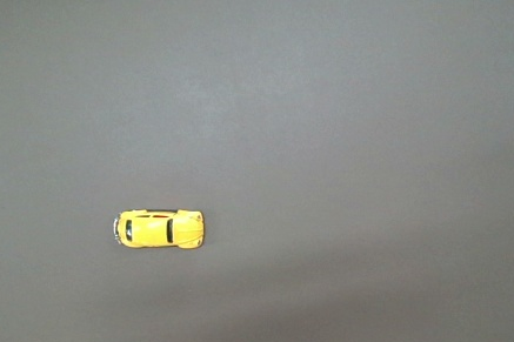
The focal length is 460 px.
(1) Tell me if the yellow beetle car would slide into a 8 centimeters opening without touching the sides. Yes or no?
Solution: yes
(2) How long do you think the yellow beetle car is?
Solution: 11.0 centimeters
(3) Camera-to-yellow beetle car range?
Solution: 55.0 centimeters
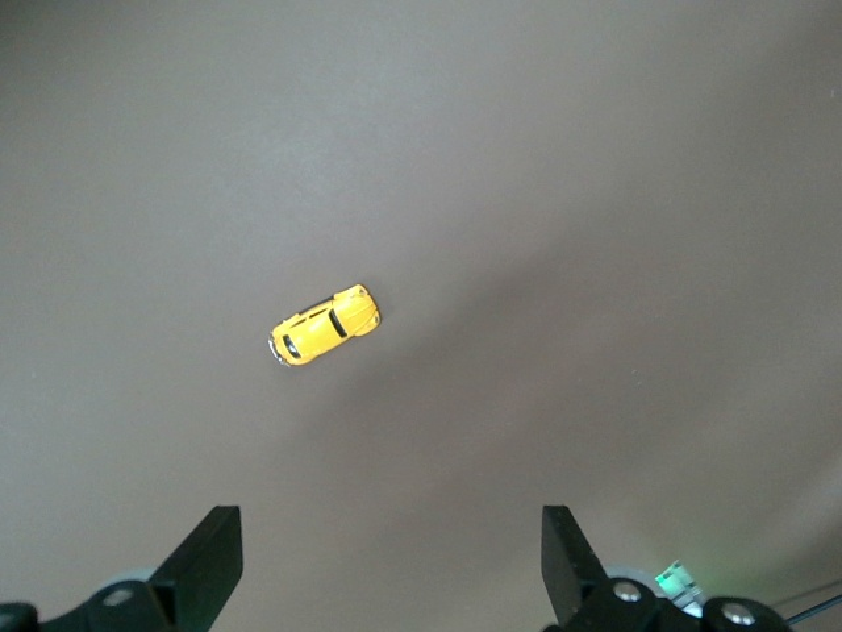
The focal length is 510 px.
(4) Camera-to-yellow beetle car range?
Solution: 48.4 centimeters
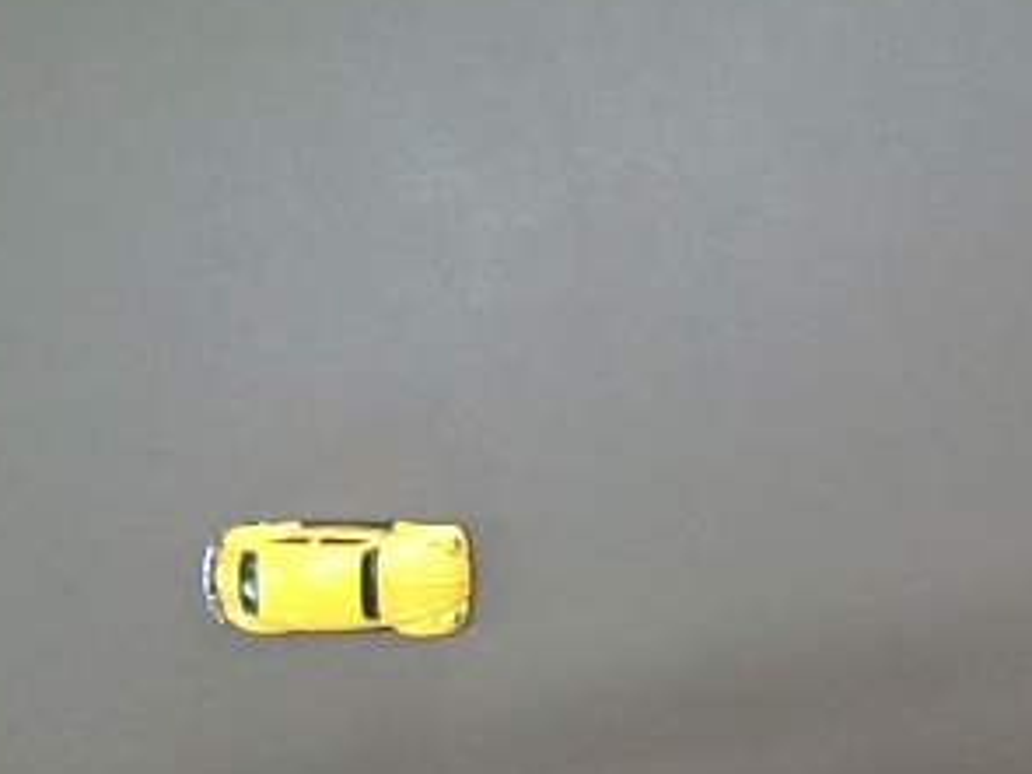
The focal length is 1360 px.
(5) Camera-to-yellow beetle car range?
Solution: 54.9 centimeters
